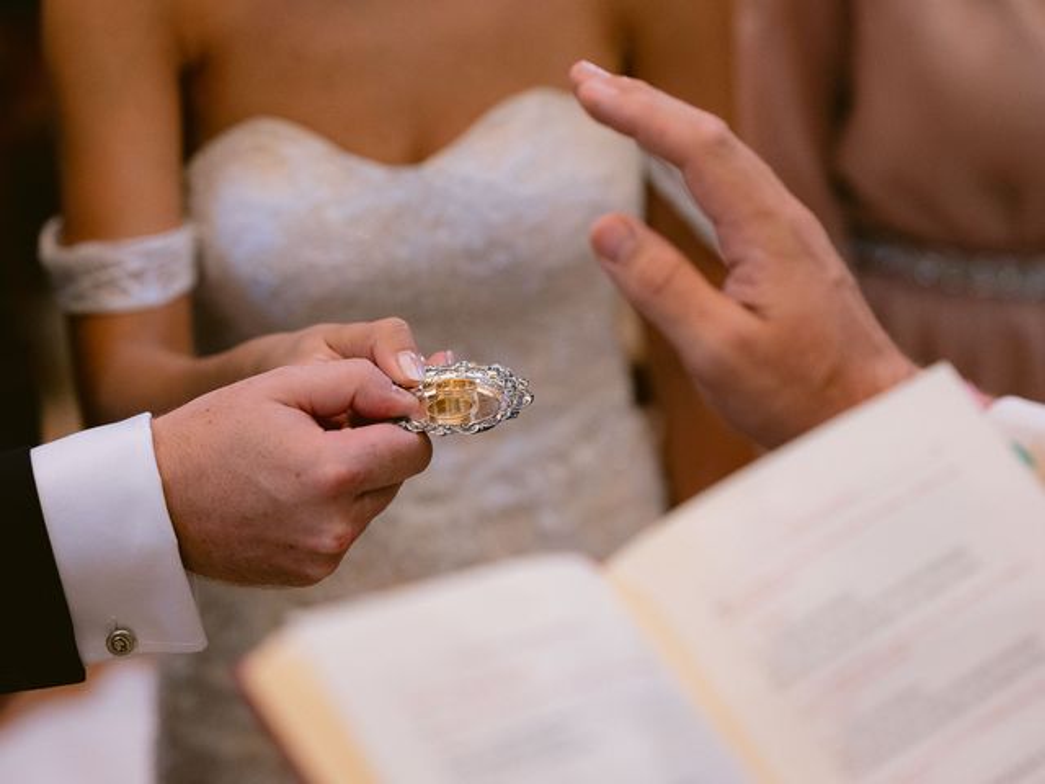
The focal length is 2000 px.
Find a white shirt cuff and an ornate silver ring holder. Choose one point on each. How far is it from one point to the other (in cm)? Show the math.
White shirt cuff: pixel (116, 541), depth ≈ 76.3 cm
Ornate silver ring holder: pixel (467, 399), depth ≈ 74.5 cm
Offset in the image plane ≈ 14.5 cm
Depth offset = 76.3 − 74.5 = 1.8 cm
Distance = √(offset in the image plane² + depth offset²) = √(14.5² + 1.8²) = 14.6 cm
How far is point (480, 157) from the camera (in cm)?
100.6
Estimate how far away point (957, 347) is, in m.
1.09
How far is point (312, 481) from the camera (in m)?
0.73
